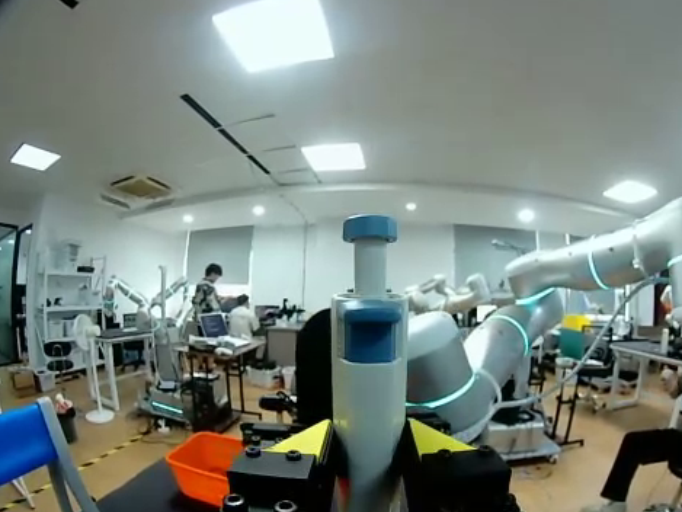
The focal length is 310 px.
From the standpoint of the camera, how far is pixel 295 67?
5.849 ft

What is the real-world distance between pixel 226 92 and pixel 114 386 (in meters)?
2.82

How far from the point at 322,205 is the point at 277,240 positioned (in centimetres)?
119.0

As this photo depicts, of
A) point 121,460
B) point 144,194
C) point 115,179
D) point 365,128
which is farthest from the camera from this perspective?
point 144,194

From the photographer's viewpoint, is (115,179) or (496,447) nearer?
(496,447)

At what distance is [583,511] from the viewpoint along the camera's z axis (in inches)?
31.87

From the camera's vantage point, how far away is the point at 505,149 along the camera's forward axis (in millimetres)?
2636

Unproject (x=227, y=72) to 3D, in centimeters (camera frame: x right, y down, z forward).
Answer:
(-78.3, -128.6, 174.0)

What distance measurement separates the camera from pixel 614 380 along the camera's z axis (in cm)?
215.7

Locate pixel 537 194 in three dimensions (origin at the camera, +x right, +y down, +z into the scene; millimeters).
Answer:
(2596, -944, 3516)

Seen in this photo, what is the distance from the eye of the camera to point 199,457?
517mm

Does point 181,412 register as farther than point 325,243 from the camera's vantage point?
No

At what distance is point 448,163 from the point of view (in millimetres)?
3192

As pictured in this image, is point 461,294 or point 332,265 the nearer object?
point 461,294

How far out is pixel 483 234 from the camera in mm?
5113

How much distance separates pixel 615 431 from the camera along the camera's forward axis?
5.282 ft

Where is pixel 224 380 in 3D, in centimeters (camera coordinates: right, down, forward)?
(-123.6, 124.1, 285.9)

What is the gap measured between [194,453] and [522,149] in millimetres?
3278

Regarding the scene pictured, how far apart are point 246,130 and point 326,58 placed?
1.16m

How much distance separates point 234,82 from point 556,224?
5204 mm

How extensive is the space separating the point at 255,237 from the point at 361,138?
3251 mm

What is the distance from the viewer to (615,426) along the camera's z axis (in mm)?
1679

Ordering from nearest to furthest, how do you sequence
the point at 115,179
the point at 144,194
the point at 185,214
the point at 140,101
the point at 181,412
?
the point at 140,101 → the point at 181,412 → the point at 115,179 → the point at 144,194 → the point at 185,214
